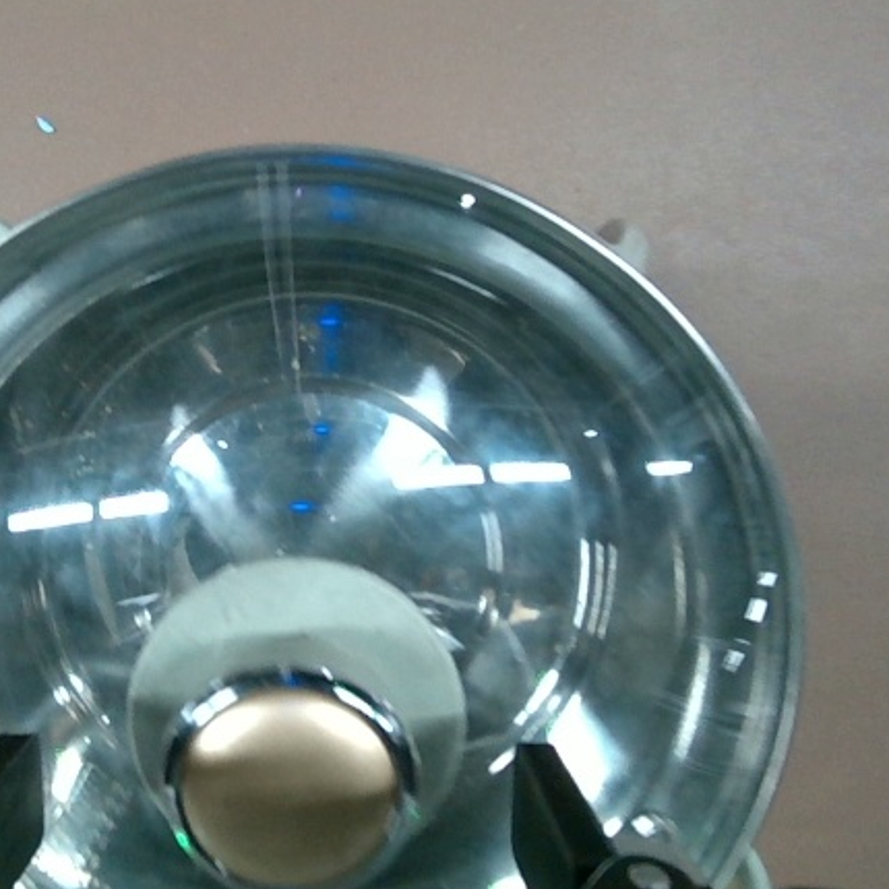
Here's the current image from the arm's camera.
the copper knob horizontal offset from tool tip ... Right by 0.003 m
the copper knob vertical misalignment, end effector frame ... Up by 0.014 m
